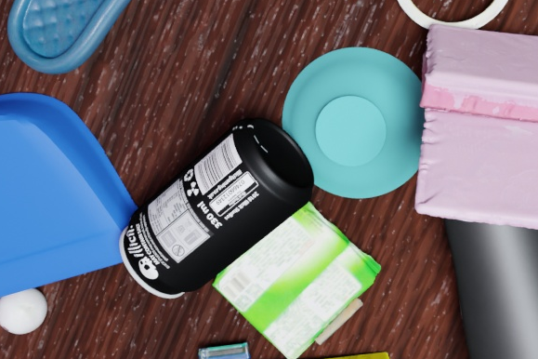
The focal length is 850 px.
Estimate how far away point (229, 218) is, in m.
0.614
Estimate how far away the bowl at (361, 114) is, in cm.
65.9
